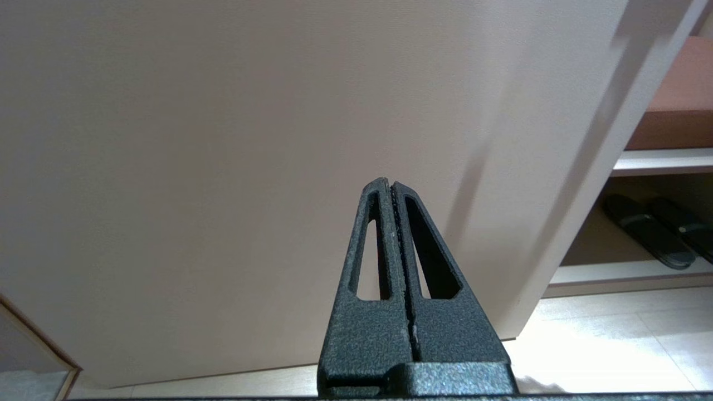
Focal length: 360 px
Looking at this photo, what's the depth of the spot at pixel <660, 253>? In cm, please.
96.2 cm.
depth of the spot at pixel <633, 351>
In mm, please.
848 mm.
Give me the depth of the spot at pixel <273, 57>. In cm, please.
38.3 cm.
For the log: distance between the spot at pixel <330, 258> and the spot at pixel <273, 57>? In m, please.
0.327 m.
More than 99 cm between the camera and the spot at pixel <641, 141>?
No.
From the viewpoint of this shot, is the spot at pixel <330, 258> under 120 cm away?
Yes.
